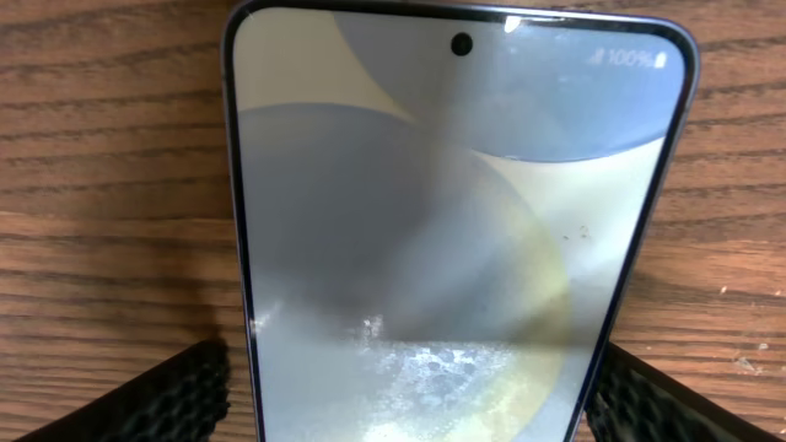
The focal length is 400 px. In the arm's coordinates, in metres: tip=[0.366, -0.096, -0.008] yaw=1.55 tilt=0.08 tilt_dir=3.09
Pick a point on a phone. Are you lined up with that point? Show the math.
Phone: at (455, 133)
Going straight down, the gripper lands at: (390, 362)
Error right in the image ≈ 0.011 m
Error up in the image ≈ 0.056 m
Image right, in the arm's axes = (cos(yaw), sin(yaw)) = (cos(1.55), sin(1.55)) = (0.021, 1.000)
Image up, in the arm's axes = (-sin(yaw), cos(yaw)) = (-1.000, 0.021)
Move = error right · image right + error up · image up = 0.011 · (0.021, 1.000) + 0.056 · (-1.000, 0.021) = (-0.056, 0.012) m
Goal = tip + move = (0.366, -0.096) + (-0.056, 0.012) = (0.310, -0.084) m
Distance to move = √((-0.056)² + 0.012²) = 0.057 m
Lined up (within 0.02 m)? 0.057 ≥ 0.02, so no
